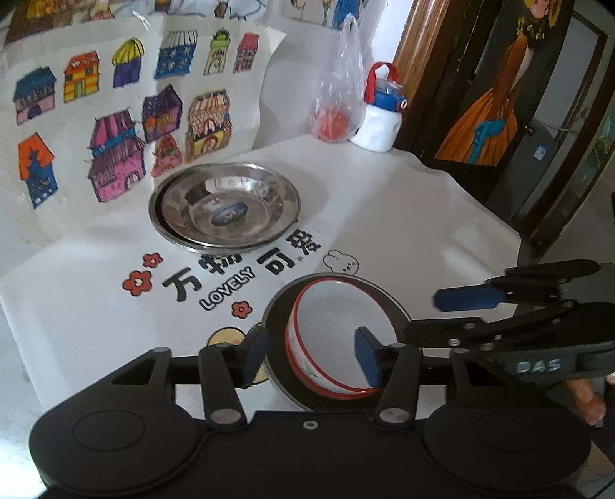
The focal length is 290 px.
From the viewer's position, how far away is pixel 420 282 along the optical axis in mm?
335

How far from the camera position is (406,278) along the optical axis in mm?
333

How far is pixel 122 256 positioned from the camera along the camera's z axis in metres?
0.252

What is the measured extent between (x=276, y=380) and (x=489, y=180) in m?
1.517

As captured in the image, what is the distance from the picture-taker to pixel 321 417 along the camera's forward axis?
6.0cm

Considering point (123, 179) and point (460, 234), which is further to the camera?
point (460, 234)

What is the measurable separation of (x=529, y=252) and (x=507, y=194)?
1.958ft

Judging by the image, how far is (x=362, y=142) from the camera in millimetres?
555

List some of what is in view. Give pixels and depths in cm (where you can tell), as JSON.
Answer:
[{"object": "white bottle", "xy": [379, 115], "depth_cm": 50.5}, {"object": "dark plate", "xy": [281, 307], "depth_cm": 20.5}, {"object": "white bowl", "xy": [338, 338]}, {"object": "drawings", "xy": [96, 127], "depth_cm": 21.4}, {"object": "plastic bag", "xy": [340, 104], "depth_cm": 46.9}]

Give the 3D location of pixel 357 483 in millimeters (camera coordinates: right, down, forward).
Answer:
(9, 40, 40)

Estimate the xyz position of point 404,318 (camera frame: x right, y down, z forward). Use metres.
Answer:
(0.078, 0.045, 0.225)

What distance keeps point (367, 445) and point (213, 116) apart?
0.411 metres

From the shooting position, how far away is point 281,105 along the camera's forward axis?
0.447 meters

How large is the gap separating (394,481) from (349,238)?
0.327m

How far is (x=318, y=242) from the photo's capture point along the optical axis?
0.339 meters

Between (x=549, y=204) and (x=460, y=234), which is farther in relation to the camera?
(x=549, y=204)

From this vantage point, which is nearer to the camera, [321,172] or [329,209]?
[329,209]

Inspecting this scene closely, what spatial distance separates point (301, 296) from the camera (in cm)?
19.0
